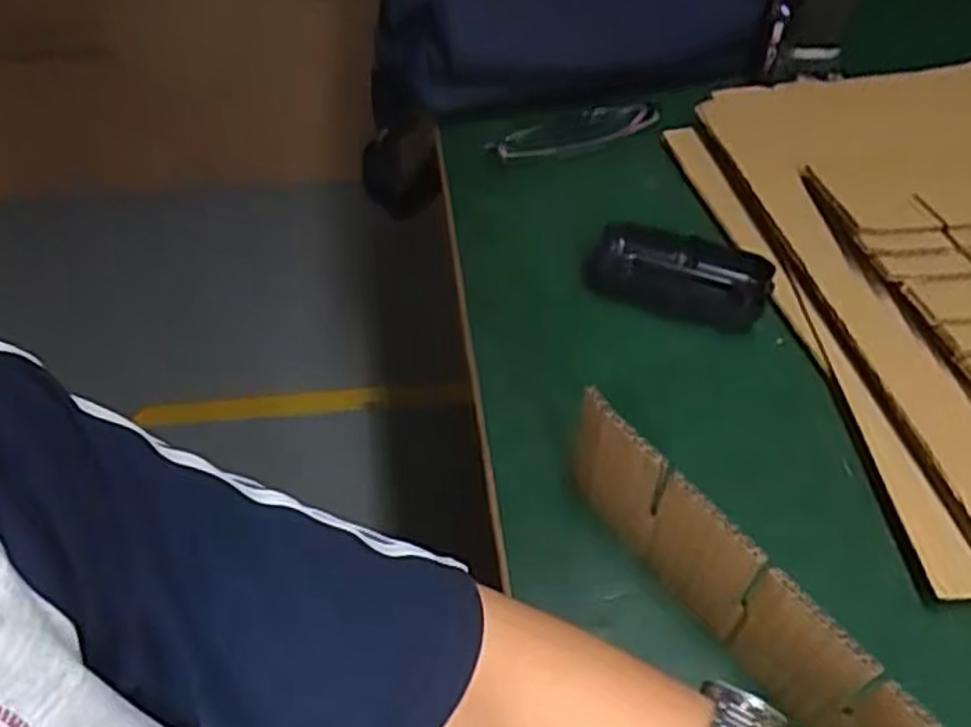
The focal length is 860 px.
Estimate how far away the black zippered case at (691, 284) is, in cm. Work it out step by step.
Edges: (589, 251), (769, 298)
Physical span ~ 11.8 cm
Apparent span = sqrt((769 - 589)**2 + (298 - 251)**2) = 186 px
Distance = focal length * physical span / apparent span = 860 * 11.8 / 186 = 54.6 cm
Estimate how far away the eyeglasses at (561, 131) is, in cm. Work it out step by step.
Edges: (486, 151), (658, 108)
Physical span ~ 13.0 cm
Apparent span = sqrt((658 - 486)**2 + (151 - 108)**2) = 177 px
Distance = focal length * physical span / apparent span = 860 * 13.0 / 177 = 63.2 cm
